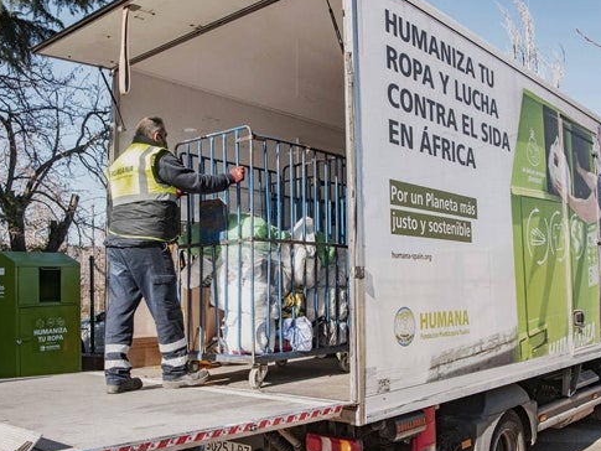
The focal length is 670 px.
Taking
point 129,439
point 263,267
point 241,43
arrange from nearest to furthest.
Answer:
1. point 129,439
2. point 263,267
3. point 241,43

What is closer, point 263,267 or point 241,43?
point 263,267

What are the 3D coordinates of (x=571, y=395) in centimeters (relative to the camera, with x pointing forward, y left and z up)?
(593, -244, -153)

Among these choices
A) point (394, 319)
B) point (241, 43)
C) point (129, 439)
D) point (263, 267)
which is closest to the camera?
point (129, 439)

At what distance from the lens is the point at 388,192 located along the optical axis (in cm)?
352

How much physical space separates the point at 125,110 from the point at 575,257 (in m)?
3.97

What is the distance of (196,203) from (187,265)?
649 millimetres

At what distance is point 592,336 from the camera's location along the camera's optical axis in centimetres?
610

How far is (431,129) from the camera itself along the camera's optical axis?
397cm

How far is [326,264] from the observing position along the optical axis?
15.3 feet

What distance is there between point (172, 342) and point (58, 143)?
8071 mm

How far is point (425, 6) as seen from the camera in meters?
4.01

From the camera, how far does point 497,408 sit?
4458 mm

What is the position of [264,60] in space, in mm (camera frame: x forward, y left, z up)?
(5551, 297, 1371)

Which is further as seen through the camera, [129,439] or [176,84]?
[176,84]

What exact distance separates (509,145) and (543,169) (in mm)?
659

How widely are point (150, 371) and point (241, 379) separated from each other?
77 cm

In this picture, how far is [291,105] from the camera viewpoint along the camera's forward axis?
20.7 feet

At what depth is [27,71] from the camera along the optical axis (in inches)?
407

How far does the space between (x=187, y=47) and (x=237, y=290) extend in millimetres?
2040

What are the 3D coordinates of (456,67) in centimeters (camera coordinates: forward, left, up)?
(427, -100, 102)

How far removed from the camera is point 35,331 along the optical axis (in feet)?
21.1
